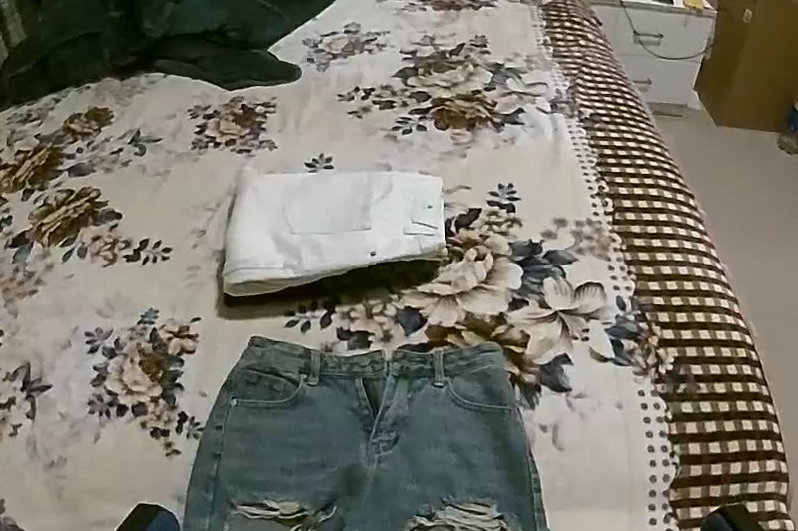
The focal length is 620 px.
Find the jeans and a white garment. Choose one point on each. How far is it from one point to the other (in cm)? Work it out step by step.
Jeans: pixel (381, 476), depth ≈ 69.9 cm
White garment: pixel (297, 229), depth ≈ 82.8 cm
Gap across the image ≈ 33.6 cm
Depth gap = 82.8 − 69.9 = 12.9 cm
Total distance = √(gap across the image² + depth gap²) = √(33.6² + 12.9²) = 36.0 cm
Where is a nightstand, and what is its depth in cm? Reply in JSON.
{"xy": [657, 39], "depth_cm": 169.2}
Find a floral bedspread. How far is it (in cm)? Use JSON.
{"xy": [47, 261], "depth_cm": 88.7}
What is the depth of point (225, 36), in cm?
120.4
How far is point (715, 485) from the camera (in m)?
0.700
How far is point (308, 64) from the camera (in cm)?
125.9
